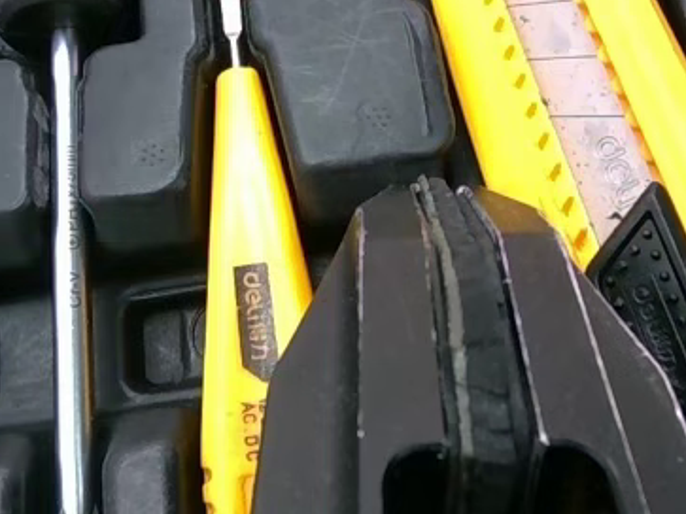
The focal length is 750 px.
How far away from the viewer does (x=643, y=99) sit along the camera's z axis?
0.090m

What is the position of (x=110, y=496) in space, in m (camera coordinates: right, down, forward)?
(-0.027, 0.027, 0.089)

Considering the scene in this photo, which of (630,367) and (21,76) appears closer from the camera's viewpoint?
(630,367)

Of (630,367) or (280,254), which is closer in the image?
(630,367)

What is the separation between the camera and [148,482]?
8.8 cm

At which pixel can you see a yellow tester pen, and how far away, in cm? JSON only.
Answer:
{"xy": [248, 320], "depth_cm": 9.1}

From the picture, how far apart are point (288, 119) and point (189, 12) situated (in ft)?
0.078

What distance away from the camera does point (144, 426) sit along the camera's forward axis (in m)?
0.093

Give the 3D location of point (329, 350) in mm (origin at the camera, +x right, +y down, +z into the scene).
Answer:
(-1, 8, 66)

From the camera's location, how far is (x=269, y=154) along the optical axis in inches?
3.95

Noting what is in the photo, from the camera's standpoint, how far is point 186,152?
0.099m

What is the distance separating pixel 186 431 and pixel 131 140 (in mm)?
38

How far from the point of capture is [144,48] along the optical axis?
106mm

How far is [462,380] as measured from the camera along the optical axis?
6.0cm

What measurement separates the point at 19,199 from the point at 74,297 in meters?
0.014

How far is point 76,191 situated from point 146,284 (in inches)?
0.60

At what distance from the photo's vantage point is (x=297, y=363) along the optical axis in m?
0.065
